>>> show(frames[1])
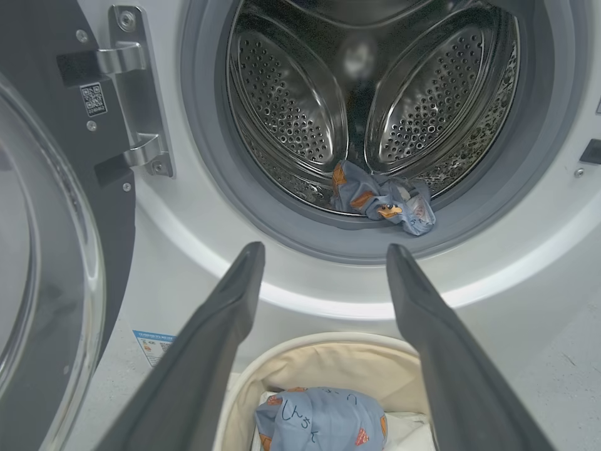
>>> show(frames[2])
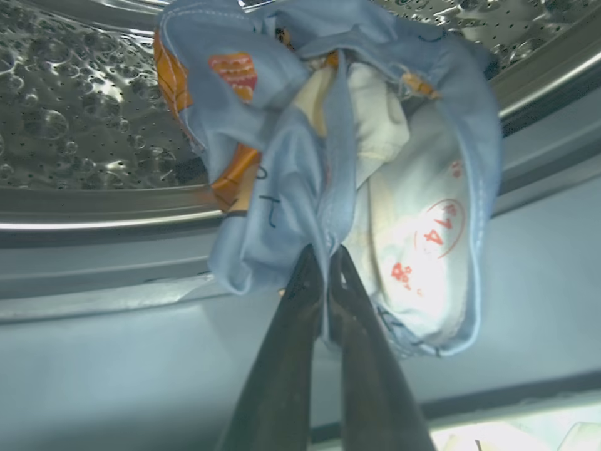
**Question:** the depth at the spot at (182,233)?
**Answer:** about 0.139 metres

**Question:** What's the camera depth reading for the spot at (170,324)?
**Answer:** about 0.147 metres

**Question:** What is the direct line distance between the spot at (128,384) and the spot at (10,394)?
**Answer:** about 0.039 metres

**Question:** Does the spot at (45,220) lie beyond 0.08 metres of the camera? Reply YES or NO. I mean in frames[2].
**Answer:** YES

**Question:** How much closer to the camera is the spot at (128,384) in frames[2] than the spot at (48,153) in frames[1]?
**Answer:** 0.056 metres

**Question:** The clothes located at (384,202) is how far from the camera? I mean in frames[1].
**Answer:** about 0.383 metres

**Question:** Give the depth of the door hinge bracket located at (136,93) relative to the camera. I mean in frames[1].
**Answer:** about 0.272 metres

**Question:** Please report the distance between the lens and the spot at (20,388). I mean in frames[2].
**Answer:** about 0.122 metres

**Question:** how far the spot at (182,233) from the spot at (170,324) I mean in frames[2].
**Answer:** about 0.042 metres

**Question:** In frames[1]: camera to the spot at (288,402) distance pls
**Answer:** about 0.322 metres

